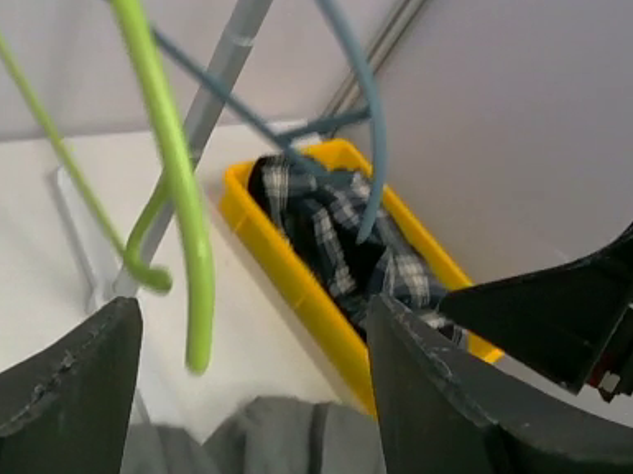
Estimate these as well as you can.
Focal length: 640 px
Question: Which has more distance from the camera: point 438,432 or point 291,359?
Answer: Point 291,359

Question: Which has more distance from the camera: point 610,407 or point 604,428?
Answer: Point 610,407

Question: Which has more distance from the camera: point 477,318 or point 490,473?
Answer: Point 477,318

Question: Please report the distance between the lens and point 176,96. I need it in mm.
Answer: 845 mm

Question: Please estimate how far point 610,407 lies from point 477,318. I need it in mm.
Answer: 611 mm

